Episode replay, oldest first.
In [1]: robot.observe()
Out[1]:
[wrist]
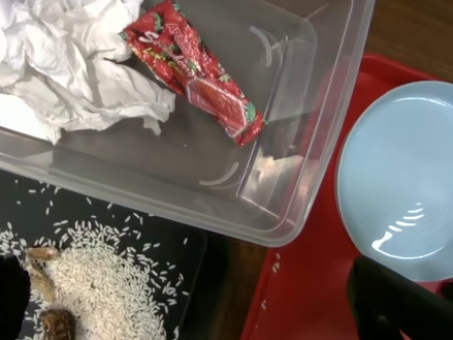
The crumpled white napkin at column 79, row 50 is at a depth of 24.1 centimetres.
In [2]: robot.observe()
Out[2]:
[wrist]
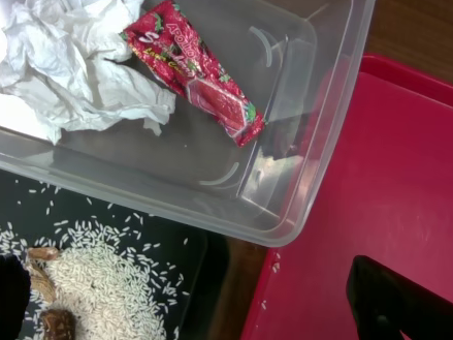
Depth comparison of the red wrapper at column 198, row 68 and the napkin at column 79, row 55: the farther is the red wrapper.
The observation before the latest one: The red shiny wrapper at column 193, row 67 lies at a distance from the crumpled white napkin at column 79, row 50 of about 8.9 centimetres.
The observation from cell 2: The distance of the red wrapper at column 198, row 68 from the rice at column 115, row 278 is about 19.0 centimetres.
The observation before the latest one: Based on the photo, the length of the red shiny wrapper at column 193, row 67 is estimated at 13.5 centimetres.
